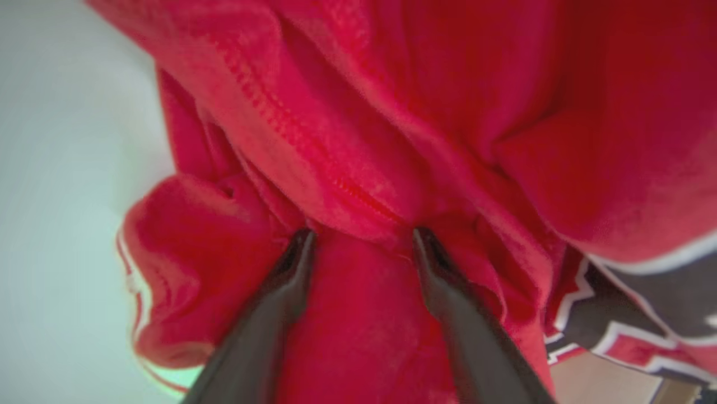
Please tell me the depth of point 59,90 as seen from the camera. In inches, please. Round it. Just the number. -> 3
